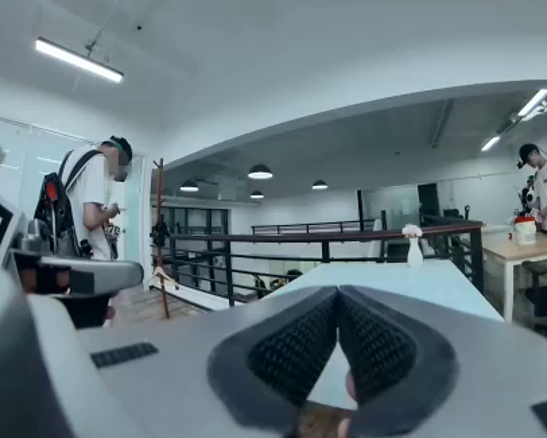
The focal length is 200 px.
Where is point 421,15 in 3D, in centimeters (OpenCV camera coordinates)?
(134.5, -207.7, 105.9)

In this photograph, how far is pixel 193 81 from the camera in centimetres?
321.2

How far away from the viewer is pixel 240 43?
2.49 meters

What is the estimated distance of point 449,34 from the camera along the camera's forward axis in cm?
92.7

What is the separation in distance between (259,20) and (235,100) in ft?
3.96

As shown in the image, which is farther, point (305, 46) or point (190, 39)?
point (190, 39)

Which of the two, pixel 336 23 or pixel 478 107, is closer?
pixel 336 23

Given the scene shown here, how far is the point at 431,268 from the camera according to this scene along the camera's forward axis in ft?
3.33

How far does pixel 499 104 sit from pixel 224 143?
5.72 meters

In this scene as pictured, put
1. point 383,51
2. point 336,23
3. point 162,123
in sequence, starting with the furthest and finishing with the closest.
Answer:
point 162,123
point 336,23
point 383,51

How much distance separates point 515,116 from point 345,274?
15.655 ft

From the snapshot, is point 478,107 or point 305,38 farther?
point 478,107

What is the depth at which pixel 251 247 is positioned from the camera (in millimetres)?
8177

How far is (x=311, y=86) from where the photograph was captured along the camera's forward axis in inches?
71.31

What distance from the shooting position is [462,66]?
2.978ft

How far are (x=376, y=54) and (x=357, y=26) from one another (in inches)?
20.82

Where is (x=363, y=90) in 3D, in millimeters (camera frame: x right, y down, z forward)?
(756, -1160, 1480)

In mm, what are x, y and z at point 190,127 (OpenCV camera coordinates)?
(-1384, -1390, 3115)

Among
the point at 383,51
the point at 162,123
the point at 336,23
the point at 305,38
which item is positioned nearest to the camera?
the point at 383,51

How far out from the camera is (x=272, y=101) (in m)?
2.11

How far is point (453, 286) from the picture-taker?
2.311 feet

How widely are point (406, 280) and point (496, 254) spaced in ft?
2.94

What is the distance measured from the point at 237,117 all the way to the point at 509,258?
3053 mm
